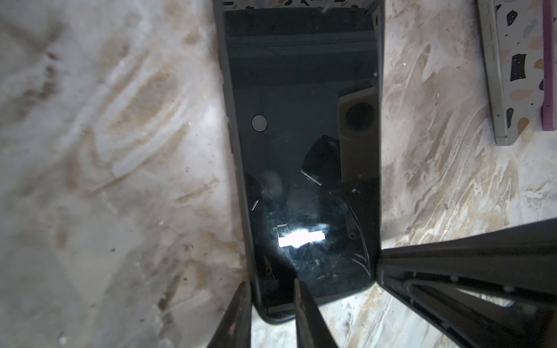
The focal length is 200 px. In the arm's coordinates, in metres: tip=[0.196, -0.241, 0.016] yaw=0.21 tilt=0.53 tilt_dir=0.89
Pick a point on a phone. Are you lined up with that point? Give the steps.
Phone: pixel (300, 51)
Going straight down, the gripper lands at: (272, 295)
Gap right in the picture ≈ 0.013 m
Gap up in the picture ≈ 0.104 m
Picture right, in the arm's axes = (cos(yaw), sin(yaw)) = (cos(0.21), sin(0.21)) = (0.978, 0.208)
Picture up, in the arm's axes = (-sin(yaw), cos(yaw)) = (-0.208, 0.978)
Move = gap right · picture right + gap up · picture up = 0.013 · (0.978, 0.208) + 0.104 · (-0.208, 0.978) = (-0.009, 0.104) m
New position = tip + move = (0.196, -0.241) + (-0.009, 0.104) = (0.187, -0.137) m
Length of the move = √((-0.009)² + 0.104²) = 0.104 m
Lined up (within 0.02 m)? 0.104 ≥ 0.02, so no
